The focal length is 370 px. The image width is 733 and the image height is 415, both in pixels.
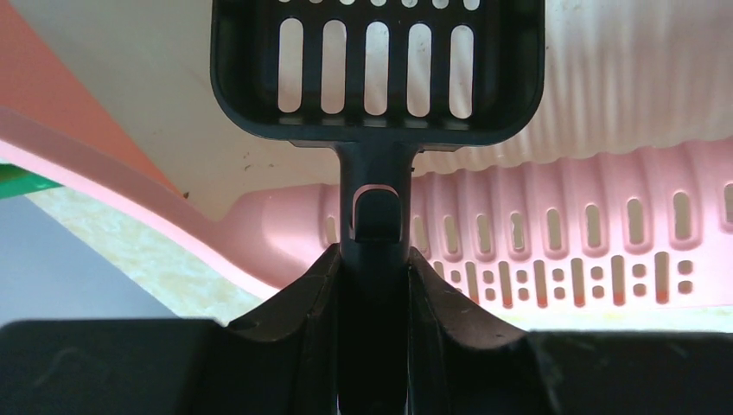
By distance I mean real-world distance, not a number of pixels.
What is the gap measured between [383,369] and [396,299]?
0.023m

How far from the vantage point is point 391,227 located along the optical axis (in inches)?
4.62

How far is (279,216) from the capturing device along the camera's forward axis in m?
0.156

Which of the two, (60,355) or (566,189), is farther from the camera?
(566,189)

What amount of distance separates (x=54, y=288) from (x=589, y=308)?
0.495 metres

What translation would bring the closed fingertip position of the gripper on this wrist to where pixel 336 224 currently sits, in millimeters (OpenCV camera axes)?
(-15, -13, 2)

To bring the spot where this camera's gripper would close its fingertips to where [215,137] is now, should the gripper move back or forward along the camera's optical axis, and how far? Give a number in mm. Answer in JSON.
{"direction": "forward", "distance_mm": 96}

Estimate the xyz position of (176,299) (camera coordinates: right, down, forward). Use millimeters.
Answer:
(-227, 106, 429)

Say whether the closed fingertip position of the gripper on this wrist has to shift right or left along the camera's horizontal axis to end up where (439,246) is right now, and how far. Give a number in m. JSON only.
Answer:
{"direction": "right", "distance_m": 0.026}

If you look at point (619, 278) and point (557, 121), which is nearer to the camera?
point (619, 278)

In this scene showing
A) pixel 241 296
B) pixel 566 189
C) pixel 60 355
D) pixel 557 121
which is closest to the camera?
pixel 60 355

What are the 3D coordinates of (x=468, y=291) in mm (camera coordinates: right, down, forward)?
(40, 35, 153)

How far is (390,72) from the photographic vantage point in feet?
0.411

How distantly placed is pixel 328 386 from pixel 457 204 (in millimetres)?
75

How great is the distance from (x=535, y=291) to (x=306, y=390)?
0.108 m

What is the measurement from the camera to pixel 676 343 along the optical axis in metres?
0.033

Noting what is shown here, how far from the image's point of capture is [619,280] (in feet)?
0.431

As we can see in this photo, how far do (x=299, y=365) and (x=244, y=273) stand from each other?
0.334ft

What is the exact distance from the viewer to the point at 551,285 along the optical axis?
14.1cm

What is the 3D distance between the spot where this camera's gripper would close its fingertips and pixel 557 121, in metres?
0.118

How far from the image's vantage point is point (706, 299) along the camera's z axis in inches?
5.00

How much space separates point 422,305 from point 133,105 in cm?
23.8

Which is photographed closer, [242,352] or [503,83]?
[242,352]

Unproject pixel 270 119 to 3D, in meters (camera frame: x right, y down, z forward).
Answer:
(-0.034, -0.029, 0.124)

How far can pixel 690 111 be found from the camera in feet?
0.563

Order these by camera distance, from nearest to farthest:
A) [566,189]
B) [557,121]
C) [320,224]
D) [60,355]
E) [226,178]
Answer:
[60,355]
[566,189]
[320,224]
[557,121]
[226,178]

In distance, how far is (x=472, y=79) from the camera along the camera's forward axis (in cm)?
14.0
